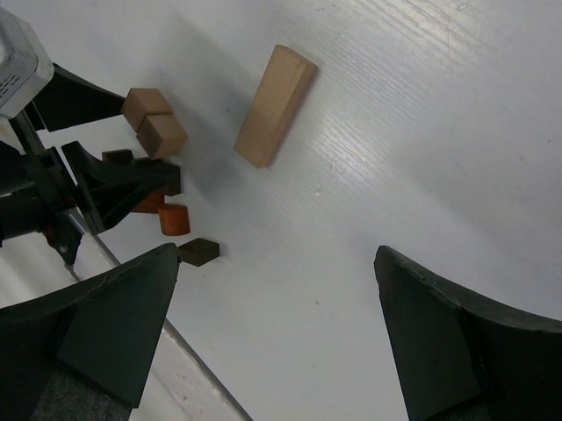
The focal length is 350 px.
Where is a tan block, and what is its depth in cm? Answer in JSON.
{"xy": [161, 135], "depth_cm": 31.0}
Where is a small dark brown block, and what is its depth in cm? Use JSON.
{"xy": [196, 253], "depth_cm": 32.8}
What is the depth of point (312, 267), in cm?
29.3
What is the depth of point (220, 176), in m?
0.323
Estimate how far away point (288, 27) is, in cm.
24.9
